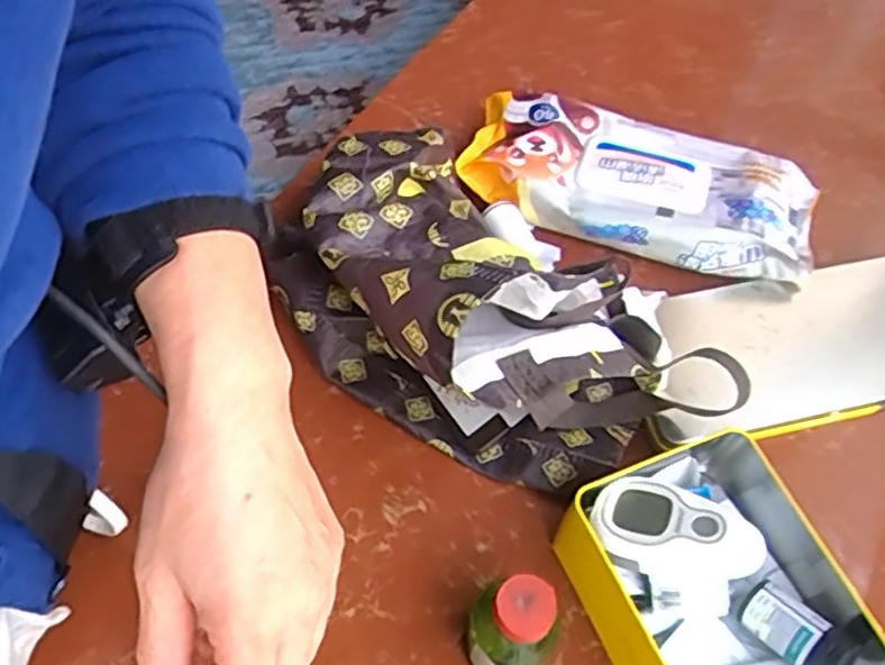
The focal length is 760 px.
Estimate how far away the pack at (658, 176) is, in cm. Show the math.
Edge pixels: (457, 158), (813, 258)
Physical size ≈ 29.9 cm
Apparent size = √((813 - 457)² + (258 - 158)²) = 370 px
Distance from the camera = focal length × physical size / apparent size = 760 × 29.9 / 370 = 61.4 cm
